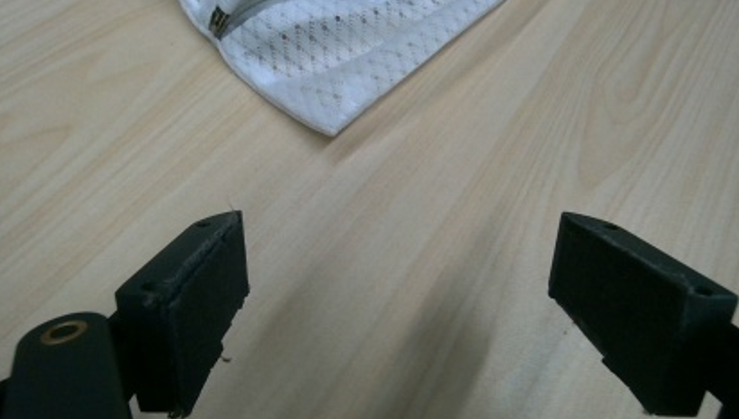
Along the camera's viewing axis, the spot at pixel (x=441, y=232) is 13 cm out.
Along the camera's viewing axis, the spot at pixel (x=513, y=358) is 12 cm out.
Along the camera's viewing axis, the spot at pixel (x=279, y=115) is 15 cm out.
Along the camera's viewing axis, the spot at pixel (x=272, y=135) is 15 cm out.
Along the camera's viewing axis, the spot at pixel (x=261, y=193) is 14 cm out.
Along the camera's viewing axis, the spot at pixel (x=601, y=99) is 17 cm out.
